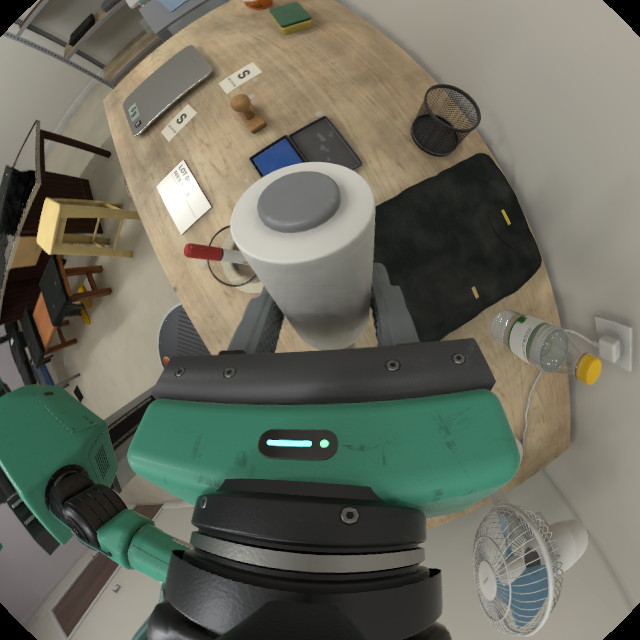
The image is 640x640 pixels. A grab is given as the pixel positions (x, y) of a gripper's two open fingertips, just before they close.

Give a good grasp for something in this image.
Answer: [[231, 117], [258, 100]]

